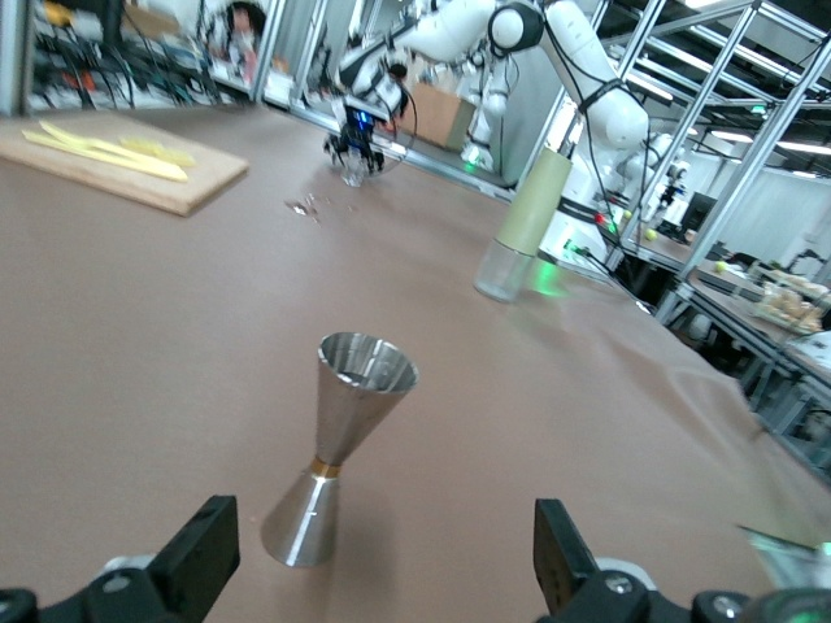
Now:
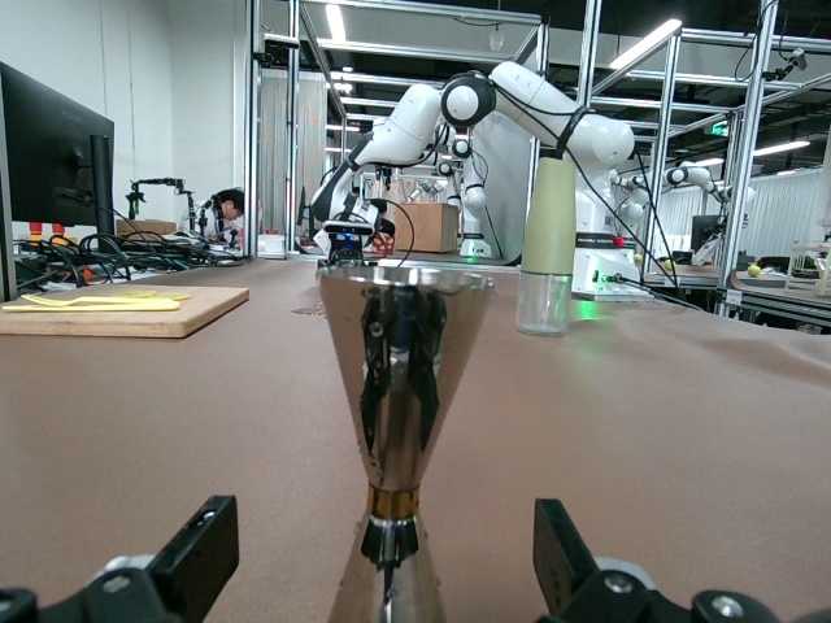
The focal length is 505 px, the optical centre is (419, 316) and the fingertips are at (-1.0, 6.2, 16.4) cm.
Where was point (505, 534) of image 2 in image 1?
[394, 478]
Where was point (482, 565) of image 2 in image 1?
[372, 496]
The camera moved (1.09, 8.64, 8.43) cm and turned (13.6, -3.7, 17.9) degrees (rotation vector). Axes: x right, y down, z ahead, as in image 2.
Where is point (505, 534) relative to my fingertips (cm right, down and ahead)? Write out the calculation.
Match in image 1: (394, 478)
Lens distortion: small
Corrected for the turn = (394, 478) rotated by (-13.6, 3.7, -17.9) degrees = (502, 617)
Disparity in y = 617 - 534 = 83 px
Pixels from centre = 617 - 316 = 301 px
Depth = (focal length * move down - pixels from centre * move ahead) / disparity = (505 * 8.64 - 301 * 8.43) / 83 = (4363.2 - 2537.43) / 83 = 1825.77 / 83 = 22.0 cm
Right of the camera = (x - centre x) * depth / focal length = (505 - 419) * 22.0 / 505 = 3.7 cm
Down from the camera = (y - centre y) * depth / focal length = (534 - 316) * 22.0 / 505 = 9.5 cm
From the fingertips = (right, down, depth) - fingertips = (3.7, 9.5, 22.0) - (-1.0, 6.2, 16.4) = (4.7, 3.3, 5.6) cm
Is that point where the fingertips would close? no
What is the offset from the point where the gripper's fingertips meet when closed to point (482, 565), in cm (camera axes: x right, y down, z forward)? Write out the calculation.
Match in image 1: (372, 496)
Lens distortion: small
Corrected for the turn = (372, 496) rotated by (-13.6, 3.7, -17.9) degrees = (486, 646)
Disparity in y = 646 - 565 = 81 px
Pixels from centre = 646 - 316 = 330 px
Depth = (focal length * move down - pixels from centre * move ahead) / disparity = (505 * 8.64 - 330 * 8.43) / 81 = (4363.2 - 2781.9) / 81 = 1581.3 / 81 = 19.5 cm
Right of the camera = (x - centre x) * depth / focal length = (482 - 419) * 19.5 / 505 = 2.4 cm
Down from the camera = (y - centre y) * depth / focal length = (565 - 316) * 19.5 / 505 = 9.6 cm
From the fingertips = (right, down, depth) - fingertips = (2.4, 9.6, 19.5) - (-1.0, 6.2, 16.4) = (3.4, 3.4, 3.1) cm
Is that point where the fingertips would close? no
